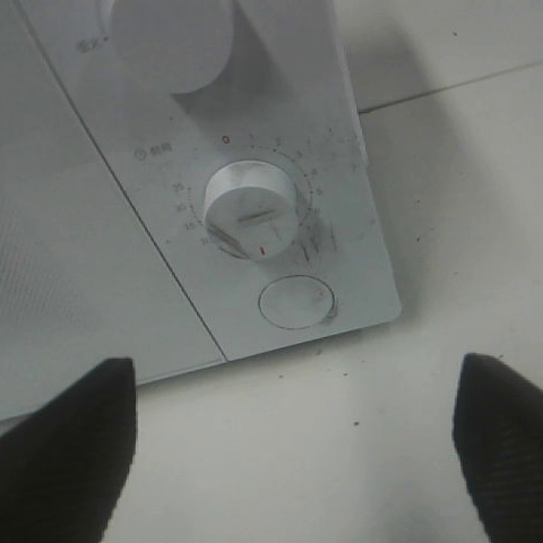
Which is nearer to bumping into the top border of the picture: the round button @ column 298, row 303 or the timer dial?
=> the timer dial
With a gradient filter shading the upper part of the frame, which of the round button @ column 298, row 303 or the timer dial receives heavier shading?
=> the timer dial
